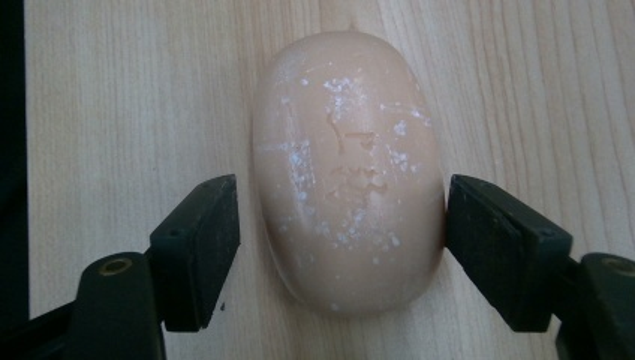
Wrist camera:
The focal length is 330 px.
<question>How wide is the pale pink oval soap, for grasping purposes? Roughly is fine. Reply in plain English.</question>
<answer>A gripper closing on the pale pink oval soap needs an opening of about 2 inches.</answer>
<question>Give the true size of the pale pink oval soap along its longest axis. Roughly is fine. Reply in plain English.</question>
<answer>The estimate for the length of the pale pink oval soap is 3 inches.</answer>
